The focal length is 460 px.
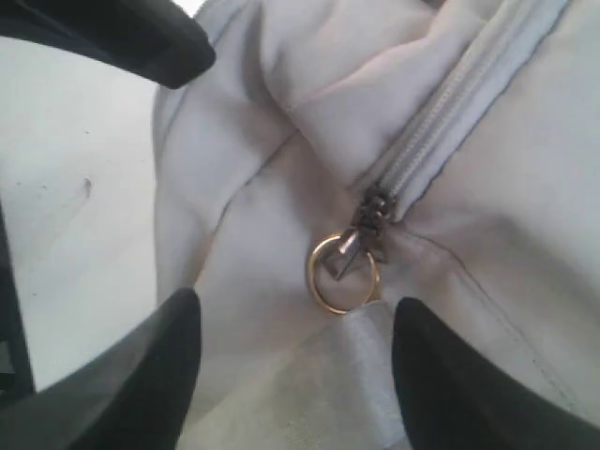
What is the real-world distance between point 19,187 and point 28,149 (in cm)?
3.7

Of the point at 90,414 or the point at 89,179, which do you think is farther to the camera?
the point at 89,179

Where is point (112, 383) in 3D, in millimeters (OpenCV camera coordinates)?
(-30, 28, 74)

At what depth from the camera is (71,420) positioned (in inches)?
2.46

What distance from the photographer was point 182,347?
0.101 m

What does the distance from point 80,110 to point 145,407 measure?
14.85 inches

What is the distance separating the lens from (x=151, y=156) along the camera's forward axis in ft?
1.172

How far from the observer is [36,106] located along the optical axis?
415 millimetres

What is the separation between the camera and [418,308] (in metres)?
0.110

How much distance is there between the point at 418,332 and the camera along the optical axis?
0.323 ft

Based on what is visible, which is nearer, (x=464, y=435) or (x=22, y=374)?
(x=464, y=435)

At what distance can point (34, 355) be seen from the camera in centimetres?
30.7

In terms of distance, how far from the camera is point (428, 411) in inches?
3.63

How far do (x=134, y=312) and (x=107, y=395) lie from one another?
24.9cm

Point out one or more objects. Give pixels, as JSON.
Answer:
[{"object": "pale webbing handle", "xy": [309, 393]}]

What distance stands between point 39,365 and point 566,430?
12.68 inches

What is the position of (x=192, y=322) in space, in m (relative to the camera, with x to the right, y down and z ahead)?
(-0.025, 0.027, 0.108)

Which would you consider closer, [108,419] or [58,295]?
[108,419]
